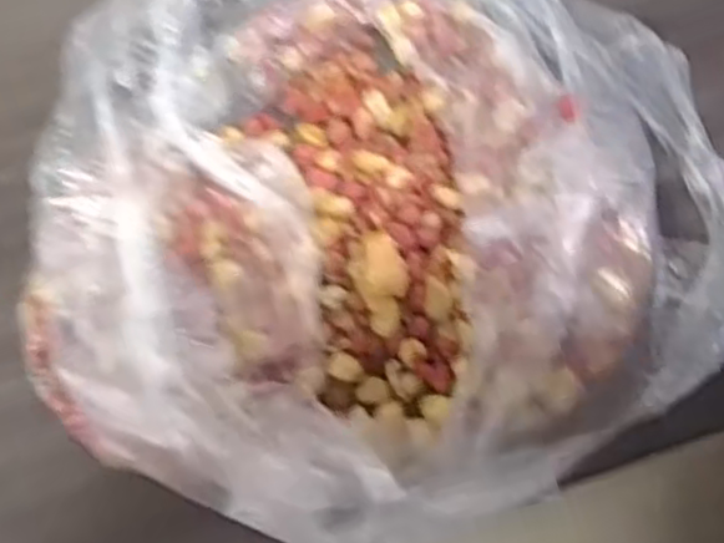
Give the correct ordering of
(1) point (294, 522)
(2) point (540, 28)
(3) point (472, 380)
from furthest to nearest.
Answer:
(2) point (540, 28), (3) point (472, 380), (1) point (294, 522)

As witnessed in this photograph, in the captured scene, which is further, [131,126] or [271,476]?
[131,126]

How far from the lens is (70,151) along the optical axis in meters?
0.314

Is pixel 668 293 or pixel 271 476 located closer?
pixel 271 476

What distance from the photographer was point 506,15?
34.2 centimetres

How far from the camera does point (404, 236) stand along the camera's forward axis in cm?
31.2

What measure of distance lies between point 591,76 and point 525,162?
0.160 ft

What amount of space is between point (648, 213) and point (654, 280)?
0.025 meters

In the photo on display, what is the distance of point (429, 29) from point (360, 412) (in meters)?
0.159

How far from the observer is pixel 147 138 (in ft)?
1.042

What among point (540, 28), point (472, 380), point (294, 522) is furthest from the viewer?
point (540, 28)

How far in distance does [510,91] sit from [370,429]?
0.451ft

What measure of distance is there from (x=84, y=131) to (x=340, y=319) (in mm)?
120

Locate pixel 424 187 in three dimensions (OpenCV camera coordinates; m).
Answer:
(0.023, -0.033, 0.322)

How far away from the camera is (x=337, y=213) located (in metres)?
0.318

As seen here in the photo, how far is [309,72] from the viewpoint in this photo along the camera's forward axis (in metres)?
0.345

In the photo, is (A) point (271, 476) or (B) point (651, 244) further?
(B) point (651, 244)

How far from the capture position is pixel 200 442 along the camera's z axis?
0.256 metres

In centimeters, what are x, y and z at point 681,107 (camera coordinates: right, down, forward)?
(12.1, -6.3, 32.6)

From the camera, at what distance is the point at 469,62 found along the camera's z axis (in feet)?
1.125

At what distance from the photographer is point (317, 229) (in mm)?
311

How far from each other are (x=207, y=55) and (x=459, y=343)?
0.153m

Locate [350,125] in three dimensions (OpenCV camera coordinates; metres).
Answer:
(-0.005, -0.059, 0.334)
